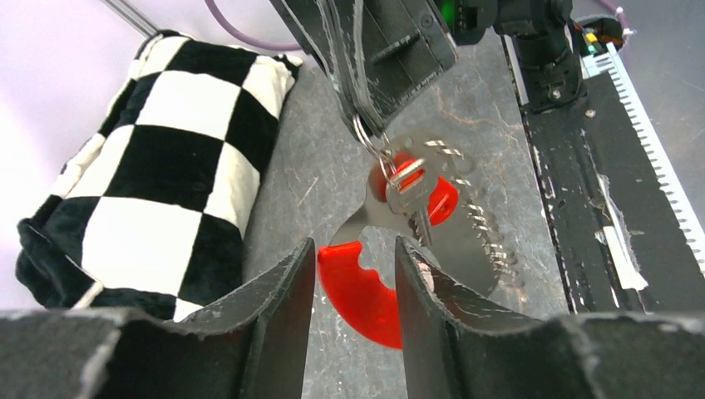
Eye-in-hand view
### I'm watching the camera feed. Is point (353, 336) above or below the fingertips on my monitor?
below

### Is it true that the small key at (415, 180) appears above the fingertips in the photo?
yes

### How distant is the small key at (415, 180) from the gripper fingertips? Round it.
4 centimeters

